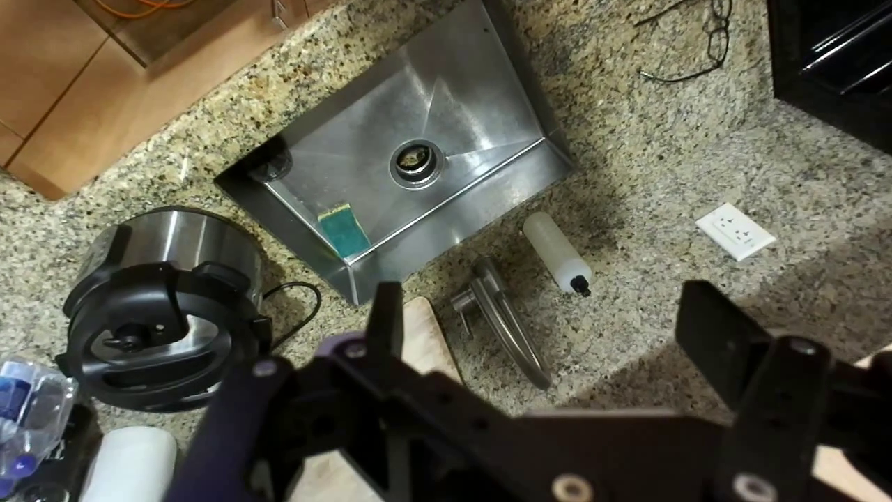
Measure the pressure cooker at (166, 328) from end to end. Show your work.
Actual size ≈ 28.0 cm
Opposite edges: (156, 411), (181, 208)
Apparent size = √((181 − 156)² + (411 − 208)²) = 205 px
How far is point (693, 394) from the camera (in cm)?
74.2
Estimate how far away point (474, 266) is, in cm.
103.2
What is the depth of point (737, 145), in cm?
99.0
